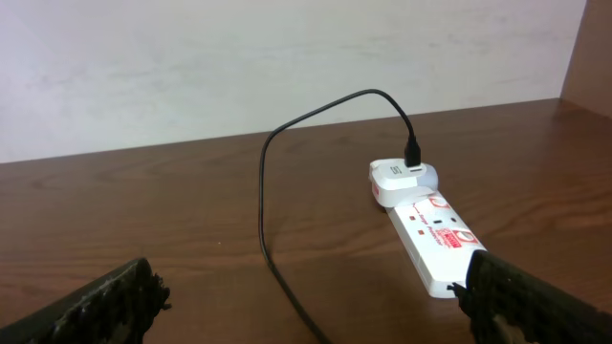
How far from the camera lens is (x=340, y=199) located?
1.325ft

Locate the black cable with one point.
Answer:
[261, 192]

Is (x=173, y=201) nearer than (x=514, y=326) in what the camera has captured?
No

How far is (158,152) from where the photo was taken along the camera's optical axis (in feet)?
1.94

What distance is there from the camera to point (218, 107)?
0.59 m

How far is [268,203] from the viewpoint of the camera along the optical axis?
1.354 ft

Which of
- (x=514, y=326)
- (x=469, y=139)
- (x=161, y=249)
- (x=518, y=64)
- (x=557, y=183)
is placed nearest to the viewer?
(x=514, y=326)

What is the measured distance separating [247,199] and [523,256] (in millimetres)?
320

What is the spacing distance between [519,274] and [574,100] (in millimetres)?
719

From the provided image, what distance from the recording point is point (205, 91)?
56.9 centimetres

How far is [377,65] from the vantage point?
568 millimetres

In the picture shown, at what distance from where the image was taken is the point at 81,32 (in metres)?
0.50

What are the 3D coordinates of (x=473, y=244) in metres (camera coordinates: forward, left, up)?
(0.285, -0.158, -0.068)

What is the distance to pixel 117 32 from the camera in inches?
19.98

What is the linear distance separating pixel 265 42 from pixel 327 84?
134 mm

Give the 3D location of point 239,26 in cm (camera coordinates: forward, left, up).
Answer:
(51.9, 10.7, 24.3)

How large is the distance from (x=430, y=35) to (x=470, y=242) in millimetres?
409

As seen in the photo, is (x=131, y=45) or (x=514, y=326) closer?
(x=514, y=326)
